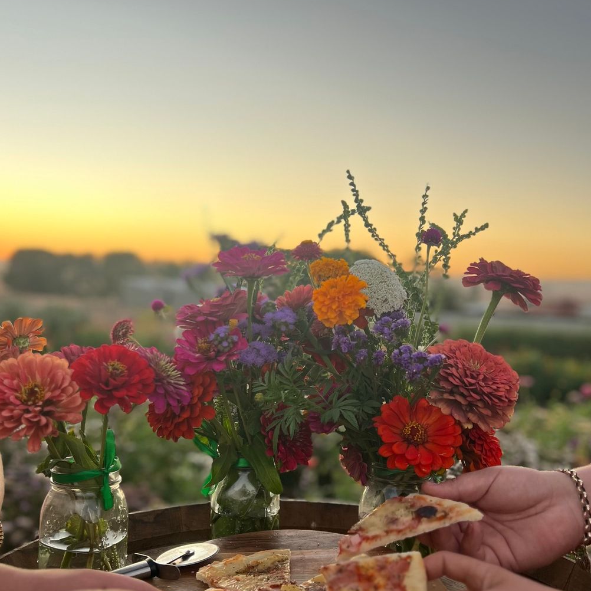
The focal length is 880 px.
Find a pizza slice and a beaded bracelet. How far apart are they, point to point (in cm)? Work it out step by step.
Pizza slice: at (402, 522), depth ≈ 73.9 cm
Beaded bracelet: at (583, 505), depth ≈ 81.3 cm
Offset in the image plane ≈ 17.8 cm
Depth offset = 81.3 - 73.9 = 7.4 cm
Distance = sqrt(offset in the image plane^2 + depth offset^2) = sqrt(17.8^2 + 7.4^2) = 19.3 cm
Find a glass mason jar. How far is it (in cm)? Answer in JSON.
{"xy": [83, 525], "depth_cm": 79.8}
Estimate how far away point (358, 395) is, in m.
0.801
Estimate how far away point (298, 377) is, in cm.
81.7
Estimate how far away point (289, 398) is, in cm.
79.9
